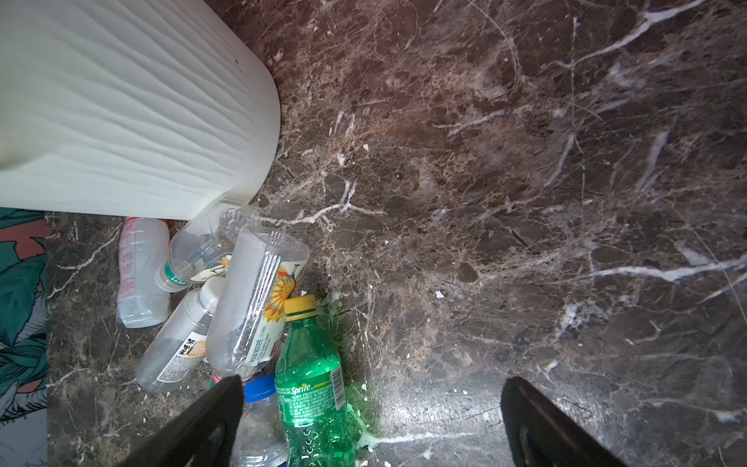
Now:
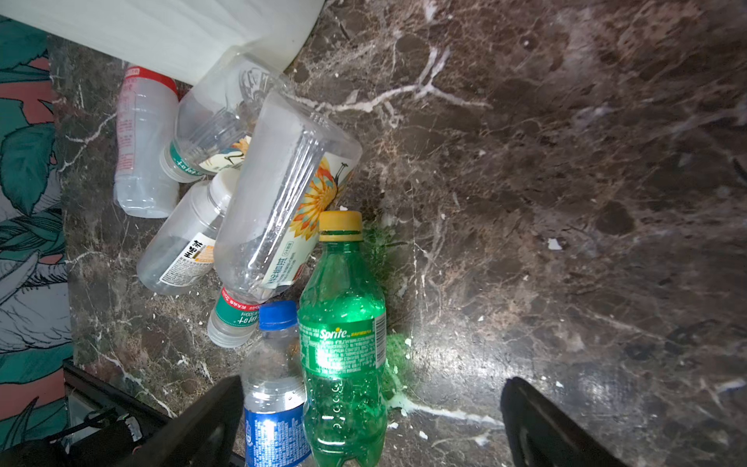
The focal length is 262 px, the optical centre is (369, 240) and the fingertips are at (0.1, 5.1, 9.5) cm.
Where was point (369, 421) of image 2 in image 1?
[344, 464]
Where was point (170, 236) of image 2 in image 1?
[167, 338]
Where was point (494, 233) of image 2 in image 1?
[404, 293]
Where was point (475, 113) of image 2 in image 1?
[378, 218]
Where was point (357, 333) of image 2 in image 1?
[318, 384]
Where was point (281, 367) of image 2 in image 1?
[268, 438]
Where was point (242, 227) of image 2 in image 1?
[227, 322]
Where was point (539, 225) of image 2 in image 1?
[428, 283]
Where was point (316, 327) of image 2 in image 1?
[288, 386]
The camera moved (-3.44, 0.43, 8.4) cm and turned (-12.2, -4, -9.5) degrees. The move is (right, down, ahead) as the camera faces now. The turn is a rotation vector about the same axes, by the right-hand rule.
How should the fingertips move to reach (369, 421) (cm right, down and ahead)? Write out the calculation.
Same point in image 1: (344, 464)
Lens distortion: small, but non-square pixels can throw off triangulation
Estimated depth ~ 16.8 cm
Right of the camera ~ 0.0 cm
Down from the camera ~ 10.8 cm
From the fingertips = (right, down, depth) - fingertips = (0.0, 10.8, 16.8) - (0.1, 5.1, 9.5) = (-0.1, 5.7, 7.3) cm
Between the fingers? no
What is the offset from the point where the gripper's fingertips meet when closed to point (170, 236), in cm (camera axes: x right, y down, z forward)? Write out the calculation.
Same point in image 1: (167, 338)
Lens distortion: small
With the camera's turn undone = (167, 338) rotated by (12.2, 4, 9.5) degrees = (194, 246)
Shift in x = 194 - 170 = 24 px
Pixels from centre = 194 - 369 = -175 px
Depth = (focal length * move right - pixels from centre * move ahead) / shift = (262 * (-3.44) - (-175) * 8.4) / 24 = (-901.28 - (-1470)) / 24 = 568.72 / 24 = 23.7 cm
Right of the camera = (x - centre x) * depth / focal length = (170 - 369) * 23.7 / 262 = -18.0 cm
Down from the camera = (y - centre y) * depth / focal length = (236 - 240) * 23.7 / 262 = -0.4 cm
From the fingertips = (right, down, depth) - fingertips = (-18.0, -0.4, 23.7) - (0.1, 5.1, 9.5) = (-18.1, -5.5, 14.2) cm
Between the fingers? no
